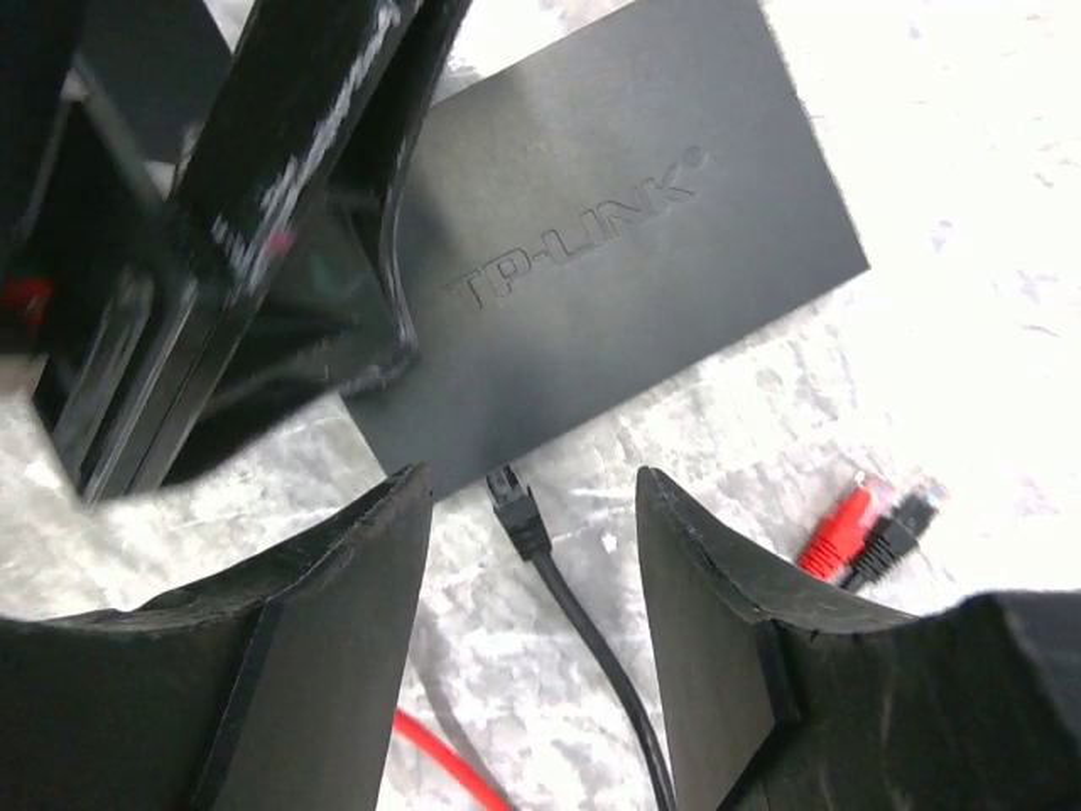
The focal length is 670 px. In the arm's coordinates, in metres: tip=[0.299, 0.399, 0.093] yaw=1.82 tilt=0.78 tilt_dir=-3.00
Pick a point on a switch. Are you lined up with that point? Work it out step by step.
Switch: pixel (625, 289)
Where the gripper would land if lowered vertically: (520, 447)
Error right in the picture ≈ 0.031 m
Error up in the picture ≈ 0.046 m
Picture right, in the arm's axes = (cos(yaw), sin(yaw)) = (cos(1.82), sin(1.82)) = (-0.247, 0.969)
Picture up, in the arm's axes = (-sin(yaw), cos(yaw)) = (-0.969, -0.247)
Move = error right × picture right + error up × picture up = 0.031 × (-0.247, 0.969) + 0.046 × (-0.969, -0.247) = (-0.052, 0.019) m
New position = tip + move = (0.299, 0.399) + (-0.052, 0.019) = (0.247, 0.418) m
Length of the move = √((-0.052)² + 0.019²) = 0.055 m
Lined up (within 0.02 m)? 0.055 ≥ 0.02, so no
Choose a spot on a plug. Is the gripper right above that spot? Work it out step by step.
Plug: pixel (521, 516)
Where the gripper would land if lowered vertically: (520, 447)
Error right in the picture ≈ 0.001 m
Error up in the picture ≈ -0.024 m
Picture right, in the arm's axes = (cos(yaw), sin(yaw)) = (cos(1.82), sin(1.82)) = (-0.247, 0.969)
Picture up, in the arm's axes = (-sin(yaw), cos(yaw)) = (-0.969, -0.247)
Move = error right × picture right + error up × picture up = 0.001 × (-0.247, 0.969) + (-0.024) × (-0.969, -0.247) = (0.023, 0.007) m
New position = tip + move = (0.299, 0.399) + (0.023, 0.007) = (0.322, 0.406) m
Length of the move = √(0.023² + 0.007²) = 0.024 m
Lined up (within 0.02 m)? 0.024 ≥ 0.02, so no
